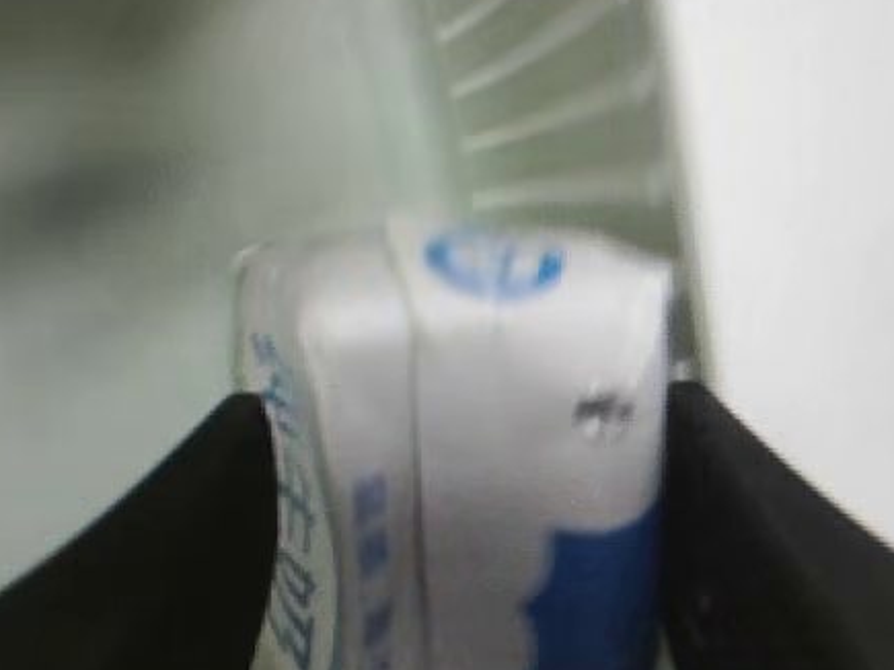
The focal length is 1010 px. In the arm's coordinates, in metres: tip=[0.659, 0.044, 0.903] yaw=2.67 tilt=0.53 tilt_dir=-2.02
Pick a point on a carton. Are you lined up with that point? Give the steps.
Carton: pixel (463, 488)
Where the gripper would land: (467, 474)
Offset right in the picture ~ 0.000 m
Offset up in the picture ~ 0.001 m
Picture right, in the arm's axes = (cos(yaw), sin(yaw)) = (cos(2.67), sin(2.67)) = (-0.891, 0.454)
Picture up, in the arm's axes = (-sin(yaw), cos(yaw)) = (-0.454, -0.891)
Move = offset right * picture right + offset up * picture up = 0.000 * (-0.891, 0.454) + 0.001 * (-0.454, -0.891) = (0.000, -0.001) m
Target = tip + move = (0.659, 0.044) + (0.000, -0.001) = (0.659, 0.043) m
Distance to move = sqrt(0.000**2 + (-0.001)**2) = 0.001 m
Lined up (within 0.02 m)? 0.001 < 0.02, so yes
